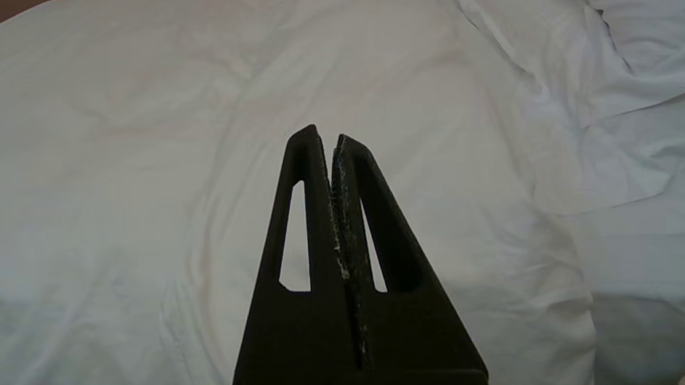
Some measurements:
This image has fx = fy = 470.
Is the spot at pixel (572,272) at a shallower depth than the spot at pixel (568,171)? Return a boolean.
True
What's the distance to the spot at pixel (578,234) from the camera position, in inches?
Roughly 18.7 inches.
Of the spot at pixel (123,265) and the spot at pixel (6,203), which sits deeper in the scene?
It would be the spot at pixel (6,203).
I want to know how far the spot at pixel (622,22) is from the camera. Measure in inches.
That's 21.0 inches.
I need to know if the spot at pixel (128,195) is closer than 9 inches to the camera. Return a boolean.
False
